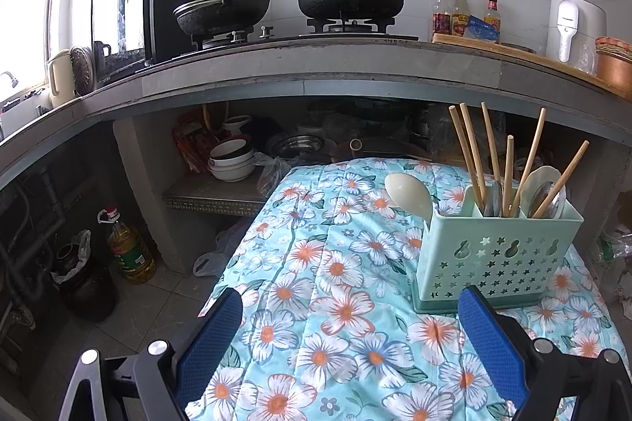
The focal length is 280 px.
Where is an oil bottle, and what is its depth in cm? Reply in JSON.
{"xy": [128, 244], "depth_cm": 84.3}
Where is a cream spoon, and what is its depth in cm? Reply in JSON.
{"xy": [408, 198], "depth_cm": 28.6}
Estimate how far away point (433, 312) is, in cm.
31.9
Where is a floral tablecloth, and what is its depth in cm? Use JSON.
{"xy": [332, 334], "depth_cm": 28.6}
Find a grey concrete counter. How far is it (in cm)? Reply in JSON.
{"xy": [350, 63], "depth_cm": 45.1}
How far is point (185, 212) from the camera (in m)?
0.930
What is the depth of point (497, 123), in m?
0.627
